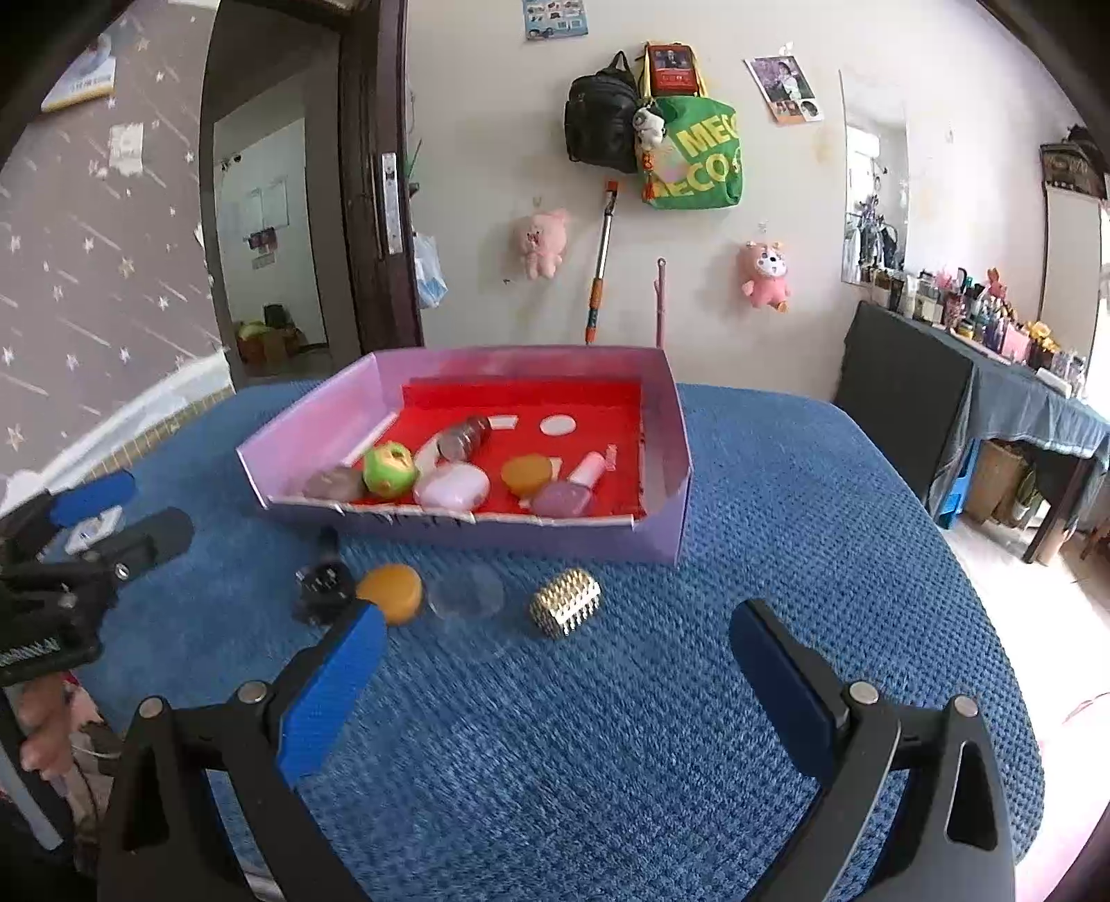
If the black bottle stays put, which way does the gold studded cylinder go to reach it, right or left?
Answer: Left.
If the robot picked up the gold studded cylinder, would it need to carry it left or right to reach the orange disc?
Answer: Left.
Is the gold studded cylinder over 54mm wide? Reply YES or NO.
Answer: NO.
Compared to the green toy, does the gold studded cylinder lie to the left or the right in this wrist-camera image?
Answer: Right.
